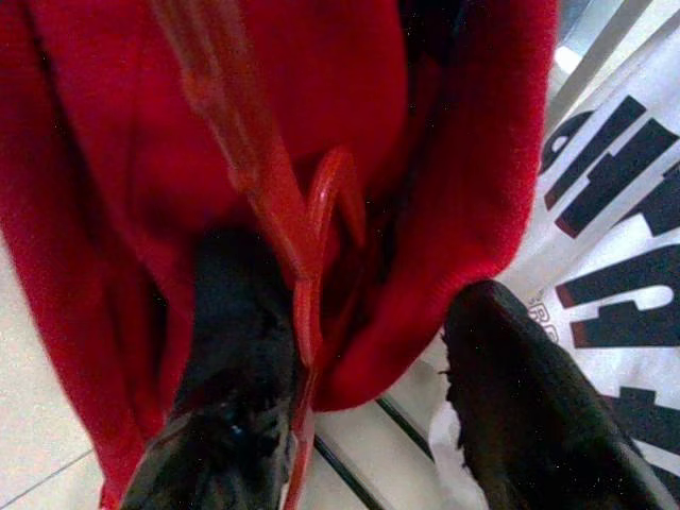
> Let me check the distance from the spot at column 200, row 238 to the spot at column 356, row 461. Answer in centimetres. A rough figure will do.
77 cm.
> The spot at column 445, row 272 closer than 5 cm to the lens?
Nope.
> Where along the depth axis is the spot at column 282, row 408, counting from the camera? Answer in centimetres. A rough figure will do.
7 cm.
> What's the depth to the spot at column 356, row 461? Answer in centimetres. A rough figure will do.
75 cm.
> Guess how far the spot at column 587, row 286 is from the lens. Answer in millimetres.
305 mm.
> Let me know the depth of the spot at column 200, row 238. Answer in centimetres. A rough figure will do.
9 cm.
